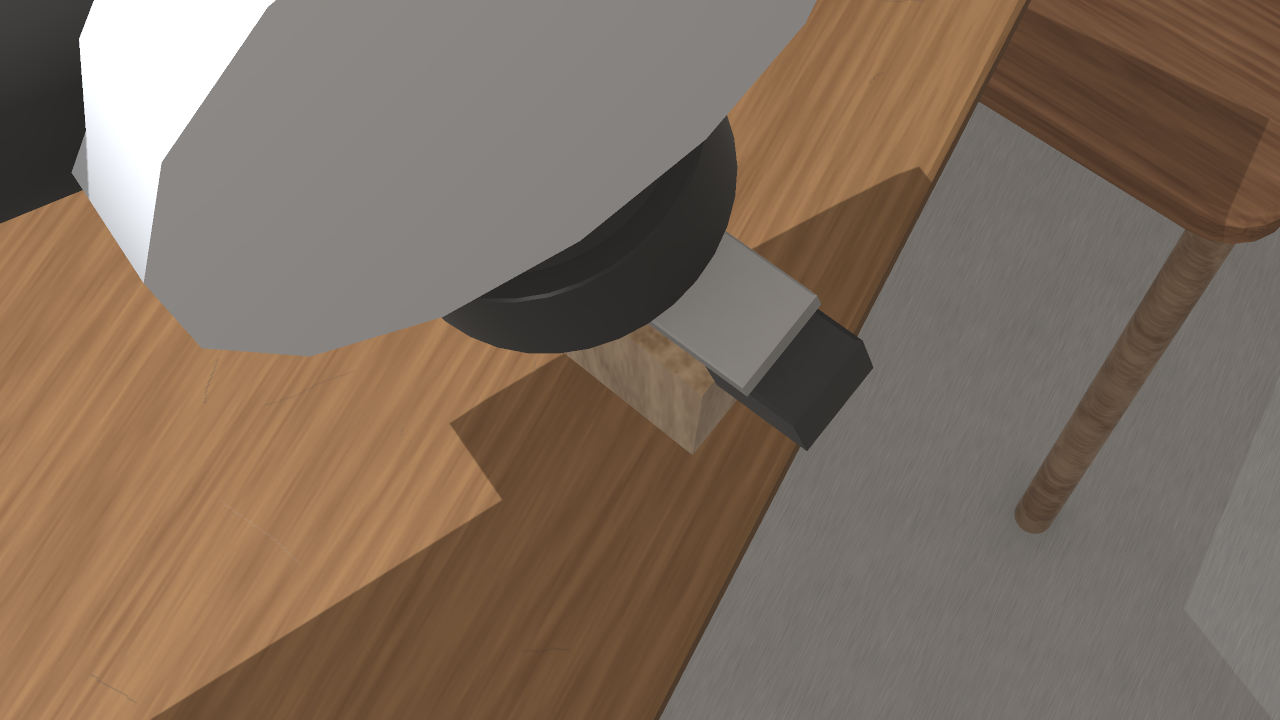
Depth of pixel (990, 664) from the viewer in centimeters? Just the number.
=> 159.4
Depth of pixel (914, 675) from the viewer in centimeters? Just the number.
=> 158.6
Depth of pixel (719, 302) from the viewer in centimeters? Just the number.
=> 40.7
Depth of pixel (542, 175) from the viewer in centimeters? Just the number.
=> 29.7
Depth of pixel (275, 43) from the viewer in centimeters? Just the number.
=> 23.4
